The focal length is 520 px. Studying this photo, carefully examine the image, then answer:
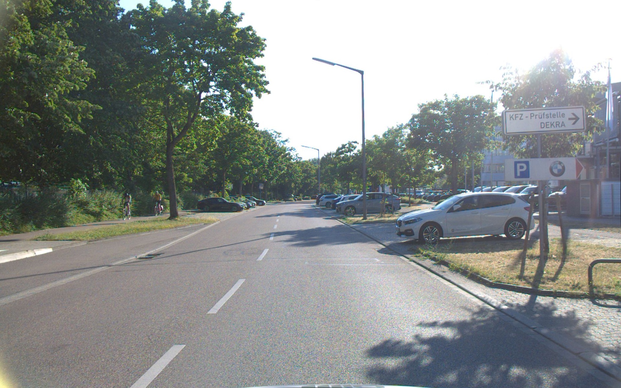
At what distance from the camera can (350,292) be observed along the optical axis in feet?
28.1

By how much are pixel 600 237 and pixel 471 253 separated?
17.2 ft

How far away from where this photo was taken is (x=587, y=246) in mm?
13328

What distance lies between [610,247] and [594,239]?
85.1 inches

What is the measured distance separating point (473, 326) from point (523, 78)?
22.9ft

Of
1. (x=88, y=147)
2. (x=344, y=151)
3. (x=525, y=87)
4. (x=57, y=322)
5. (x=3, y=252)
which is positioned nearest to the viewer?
(x=57, y=322)

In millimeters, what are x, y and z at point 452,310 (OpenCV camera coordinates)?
(1859, 1552, 7076)

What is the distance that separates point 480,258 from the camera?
1189cm

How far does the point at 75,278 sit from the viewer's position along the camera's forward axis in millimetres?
11181

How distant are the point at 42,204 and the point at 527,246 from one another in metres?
22.0

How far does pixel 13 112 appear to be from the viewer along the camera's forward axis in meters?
15.9

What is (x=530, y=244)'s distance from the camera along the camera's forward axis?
14483mm

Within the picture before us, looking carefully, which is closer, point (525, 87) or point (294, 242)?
point (525, 87)

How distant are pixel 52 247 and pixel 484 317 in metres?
14.4

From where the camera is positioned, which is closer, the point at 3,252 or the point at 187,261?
the point at 187,261

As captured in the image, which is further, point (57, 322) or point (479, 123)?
point (479, 123)

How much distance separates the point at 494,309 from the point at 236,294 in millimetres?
3925

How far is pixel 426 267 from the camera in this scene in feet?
38.1

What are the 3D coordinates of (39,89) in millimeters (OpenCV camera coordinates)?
(-8127, -2836, 15353)

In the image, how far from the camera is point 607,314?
669cm

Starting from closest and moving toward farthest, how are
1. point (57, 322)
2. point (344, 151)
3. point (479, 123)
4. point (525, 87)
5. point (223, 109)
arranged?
point (57, 322) → point (525, 87) → point (223, 109) → point (479, 123) → point (344, 151)

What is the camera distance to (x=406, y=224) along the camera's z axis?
16534 millimetres

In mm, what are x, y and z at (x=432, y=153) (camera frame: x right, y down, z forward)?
(8411, -2565, 37681)
